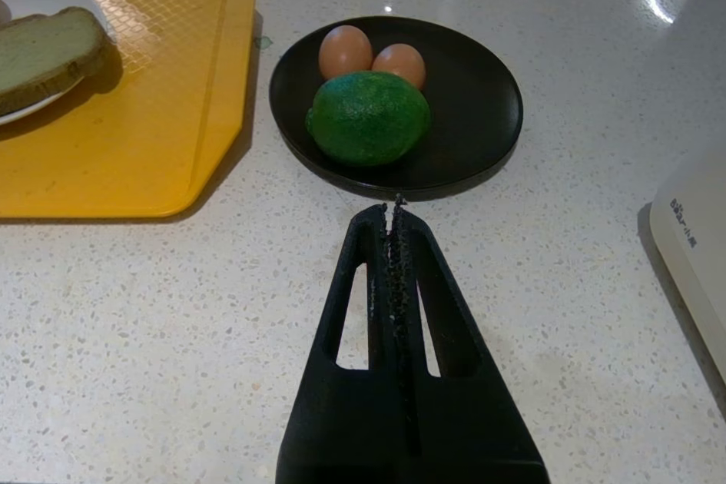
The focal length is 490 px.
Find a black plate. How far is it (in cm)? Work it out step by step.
Location: (472, 92)
Endpoints: (269, 98), (521, 116)
Size in pixels = sqrt((521 - 269)^2 + (116 - 98)^2) = 253 px
Physical size: about 19.8 cm
Depth = focal length * physical size / size in pixels = 490 * 19.8 / 253 = 38.3 cm
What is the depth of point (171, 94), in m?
0.41
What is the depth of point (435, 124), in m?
0.40
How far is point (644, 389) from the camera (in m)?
0.29
